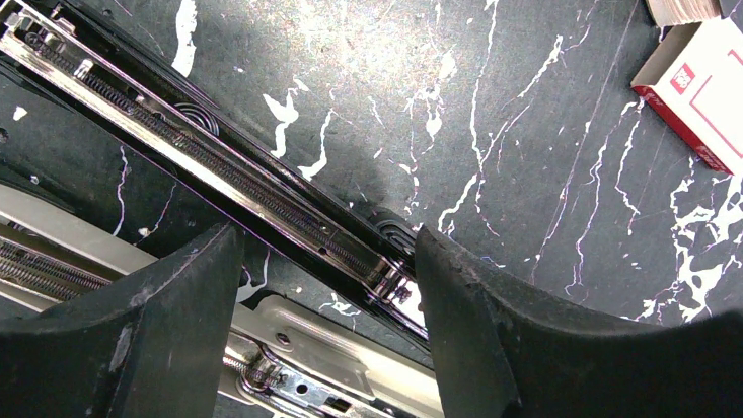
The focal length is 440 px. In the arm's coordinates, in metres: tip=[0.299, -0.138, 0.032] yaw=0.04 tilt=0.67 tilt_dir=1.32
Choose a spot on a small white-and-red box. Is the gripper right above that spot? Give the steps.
Small white-and-red box: at (701, 80)
Going straight down, the gripper lands at: (322, 227)
Gap right in the picture ≈ 0.154 m
Gap up in the picture ≈ 0.050 m
Picture right, in the arm's axes = (cos(yaw), sin(yaw)) = (cos(0.04), sin(0.04)) = (0.999, 0.040)
Picture up, in the arm's axes = (-sin(yaw), cos(yaw)) = (-0.040, 0.999)
Move = gap right × picture right + gap up × picture up = 0.154 × (0.999, 0.040) + 0.050 × (-0.040, 0.999) = (0.152, 0.056) m
New position = tip + move = (0.299, -0.138) + (0.152, 0.056) = (0.451, -0.082) m
Distance to move = √(0.152² + 0.056²) = 0.162 m
Lined up (within 0.02 m)? 0.162 ≥ 0.02, so no
